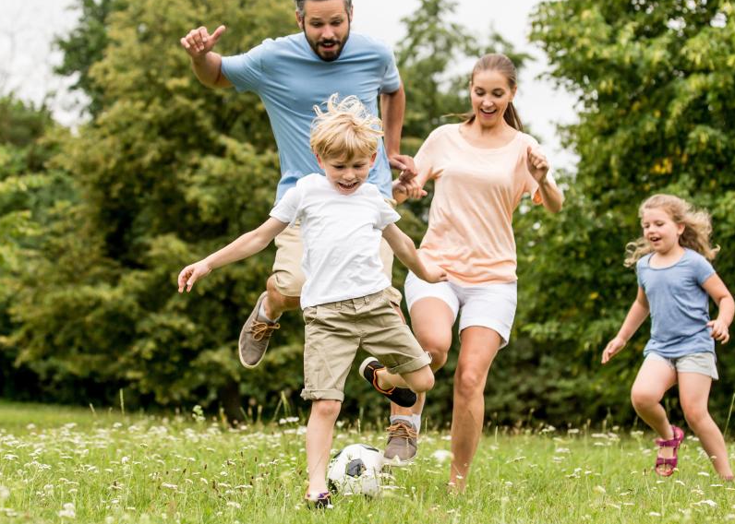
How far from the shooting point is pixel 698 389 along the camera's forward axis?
639 cm

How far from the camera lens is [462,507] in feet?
15.2

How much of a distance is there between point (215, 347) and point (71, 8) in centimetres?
1888

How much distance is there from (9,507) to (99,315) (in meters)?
19.1

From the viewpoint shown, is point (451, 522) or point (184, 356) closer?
point (451, 522)

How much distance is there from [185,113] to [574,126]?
420 inches

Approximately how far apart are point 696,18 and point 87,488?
13983 mm

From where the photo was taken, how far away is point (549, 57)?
16615 mm

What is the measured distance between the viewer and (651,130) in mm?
14783

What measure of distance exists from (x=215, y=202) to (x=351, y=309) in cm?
1728

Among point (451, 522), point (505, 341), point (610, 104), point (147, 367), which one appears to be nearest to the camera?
point (451, 522)

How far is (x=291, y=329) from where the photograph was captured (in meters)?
23.4

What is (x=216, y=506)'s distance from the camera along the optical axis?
4.46m

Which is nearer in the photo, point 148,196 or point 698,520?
point 698,520

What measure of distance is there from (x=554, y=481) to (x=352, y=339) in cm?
189

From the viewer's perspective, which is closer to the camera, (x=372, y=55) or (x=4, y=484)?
(x=4, y=484)

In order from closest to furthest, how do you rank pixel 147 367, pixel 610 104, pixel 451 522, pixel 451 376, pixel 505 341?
pixel 451 522, pixel 505 341, pixel 610 104, pixel 147 367, pixel 451 376

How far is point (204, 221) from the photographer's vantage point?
23.4 metres

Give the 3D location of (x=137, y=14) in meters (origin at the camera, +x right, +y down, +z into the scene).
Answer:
(-6.47, -6.96, 26.21)

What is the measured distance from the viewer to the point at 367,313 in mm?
4739

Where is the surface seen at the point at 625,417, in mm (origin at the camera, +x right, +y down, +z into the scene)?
(6099, 3676, 22184)

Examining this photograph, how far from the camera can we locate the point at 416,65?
2932 centimetres

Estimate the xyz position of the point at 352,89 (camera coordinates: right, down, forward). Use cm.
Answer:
(-9, -103, 558)
